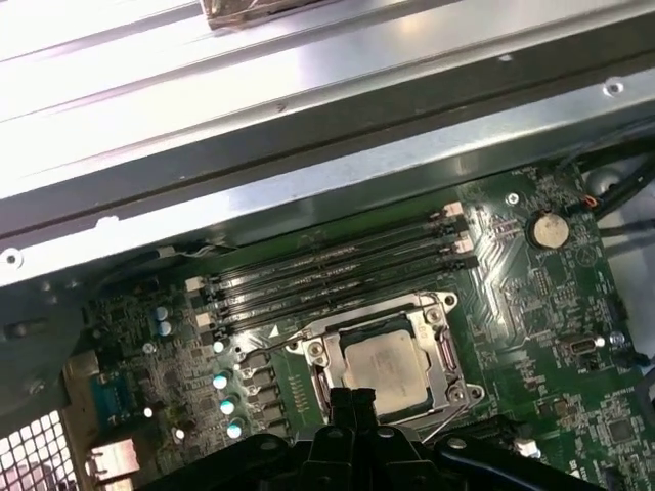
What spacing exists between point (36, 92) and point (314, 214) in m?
0.21

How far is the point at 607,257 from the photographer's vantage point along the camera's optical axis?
0.25 meters

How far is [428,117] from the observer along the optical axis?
89mm

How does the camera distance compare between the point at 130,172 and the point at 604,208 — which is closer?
the point at 130,172

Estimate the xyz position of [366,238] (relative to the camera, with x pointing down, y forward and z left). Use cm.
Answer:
(-0.6, 23.5, -2.4)

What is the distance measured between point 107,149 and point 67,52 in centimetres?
7.0

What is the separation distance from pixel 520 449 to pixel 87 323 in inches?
9.93

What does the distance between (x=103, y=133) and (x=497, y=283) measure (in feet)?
0.88

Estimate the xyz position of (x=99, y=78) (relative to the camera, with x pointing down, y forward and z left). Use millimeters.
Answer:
(-114, 267, 149)

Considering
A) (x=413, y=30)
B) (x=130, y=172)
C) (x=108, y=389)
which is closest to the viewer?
(x=130, y=172)

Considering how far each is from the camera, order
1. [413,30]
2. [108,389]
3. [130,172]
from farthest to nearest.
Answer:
[413,30]
[108,389]
[130,172]

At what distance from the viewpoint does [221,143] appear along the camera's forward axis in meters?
0.09

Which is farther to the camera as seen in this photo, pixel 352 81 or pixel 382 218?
pixel 352 81

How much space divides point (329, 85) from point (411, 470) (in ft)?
0.78

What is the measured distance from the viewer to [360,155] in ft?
0.29

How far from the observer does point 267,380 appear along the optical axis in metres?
0.23

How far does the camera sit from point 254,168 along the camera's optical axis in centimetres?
8.9

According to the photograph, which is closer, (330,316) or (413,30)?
(330,316)

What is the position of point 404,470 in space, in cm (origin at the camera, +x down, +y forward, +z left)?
(5.1, 9.4, -1.9)

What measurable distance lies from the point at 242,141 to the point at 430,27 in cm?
23.5

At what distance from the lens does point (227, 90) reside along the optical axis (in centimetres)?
26.7

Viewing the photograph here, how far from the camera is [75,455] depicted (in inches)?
7.90

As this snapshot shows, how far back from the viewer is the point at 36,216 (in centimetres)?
8.9
